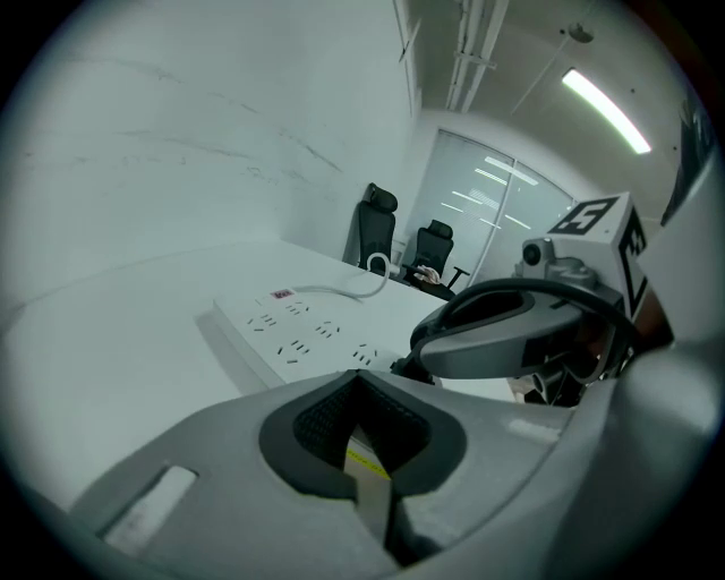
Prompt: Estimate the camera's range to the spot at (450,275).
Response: 2243 millimetres

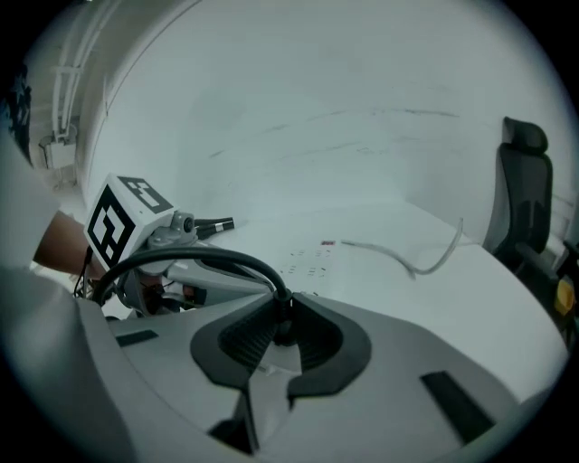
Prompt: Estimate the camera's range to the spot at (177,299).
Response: 100 millimetres

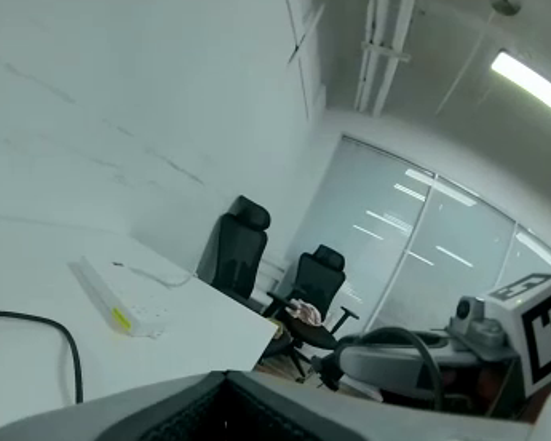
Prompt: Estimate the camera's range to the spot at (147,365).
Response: 238 millimetres

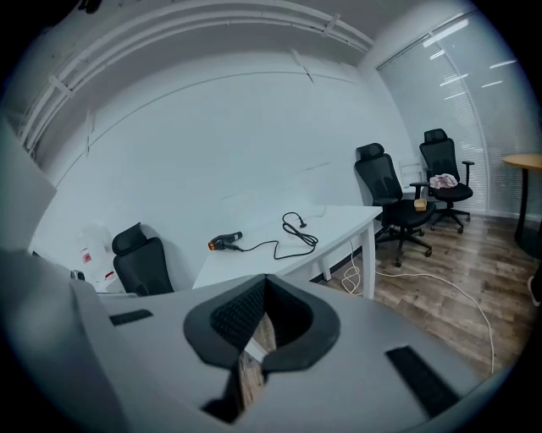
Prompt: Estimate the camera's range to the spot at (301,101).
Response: 1010 millimetres

